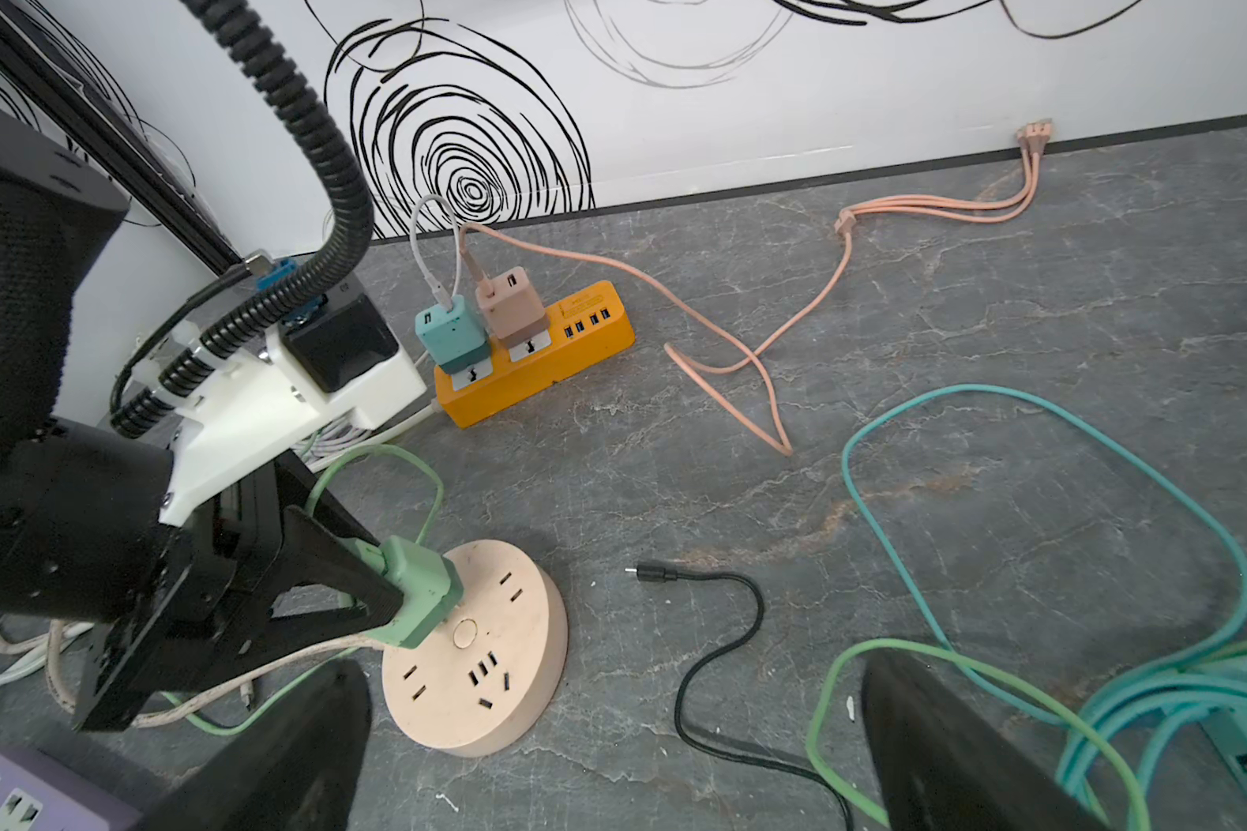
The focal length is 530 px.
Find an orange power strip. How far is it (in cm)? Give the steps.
Position in the image: (591, 332)
Opposite edges: (438, 402), (624, 309)
Span in pixels = √((624 - 438)² + (402 - 309)²) = 208 px
Physical span ≈ 15.6 cm
Depth = focal length · physical span / span in pixels = 530 · 15.6 / 208 = 39.8 cm
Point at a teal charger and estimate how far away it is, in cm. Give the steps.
Position in the image: (453, 332)
Opposite edges: (425, 348), (482, 321)
Span in pixels = √((482 - 425)² + (348 - 321)²) = 63 px
Physical span ≈ 4.6 cm
Depth = focal length · physical span / span in pixels = 530 · 4.6 / 63 = 38.7 cm
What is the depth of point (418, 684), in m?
0.28
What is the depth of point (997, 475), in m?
0.28
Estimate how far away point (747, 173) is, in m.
0.52
